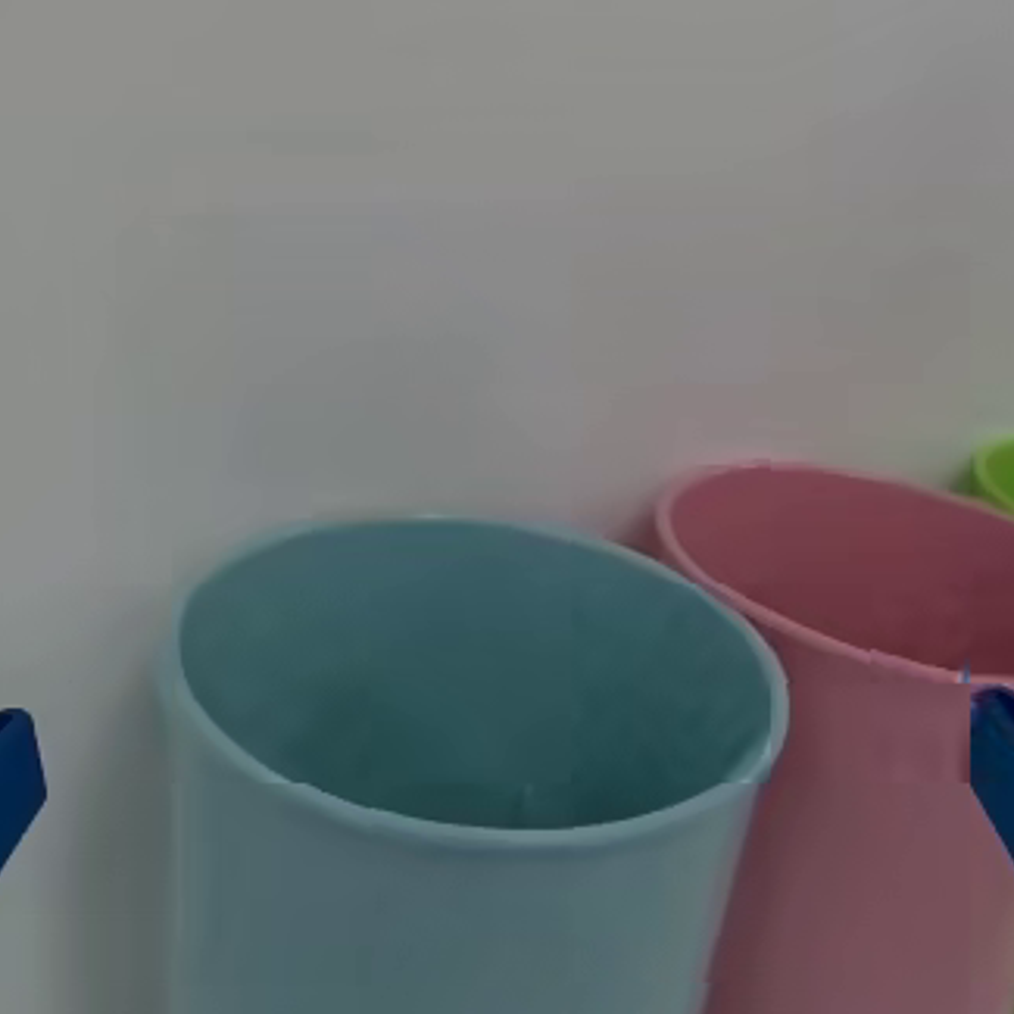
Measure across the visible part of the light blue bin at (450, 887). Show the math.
True span ≈ 13.7 cm
Opposite edges: (176, 950), (709, 950)
Span in the image = 709 - 176 = 533 px
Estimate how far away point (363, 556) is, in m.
0.39
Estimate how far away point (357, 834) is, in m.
0.26
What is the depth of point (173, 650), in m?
0.31
